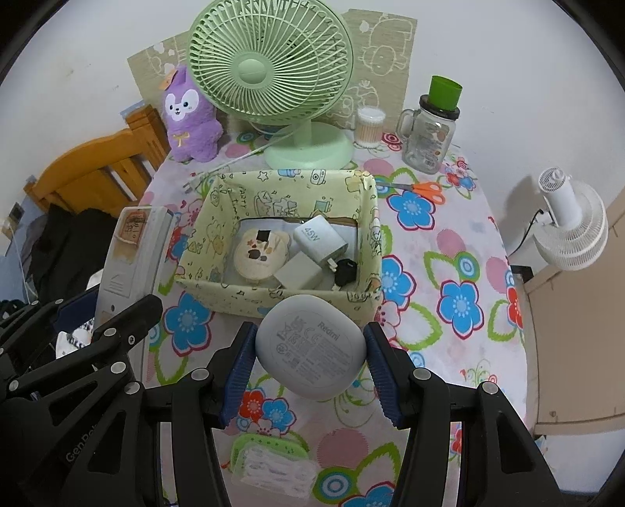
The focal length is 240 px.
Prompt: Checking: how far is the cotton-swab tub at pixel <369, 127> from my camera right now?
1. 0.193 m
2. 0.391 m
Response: 2.

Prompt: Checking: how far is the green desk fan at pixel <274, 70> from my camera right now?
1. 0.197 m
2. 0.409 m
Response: 1.

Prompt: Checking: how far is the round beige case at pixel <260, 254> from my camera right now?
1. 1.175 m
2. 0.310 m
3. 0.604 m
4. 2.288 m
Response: 2.

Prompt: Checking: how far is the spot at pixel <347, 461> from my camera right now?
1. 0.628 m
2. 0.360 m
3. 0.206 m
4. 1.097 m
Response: 3.

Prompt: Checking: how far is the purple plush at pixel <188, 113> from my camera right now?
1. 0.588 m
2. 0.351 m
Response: 2.

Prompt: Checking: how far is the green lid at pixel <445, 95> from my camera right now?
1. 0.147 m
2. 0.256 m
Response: 2.

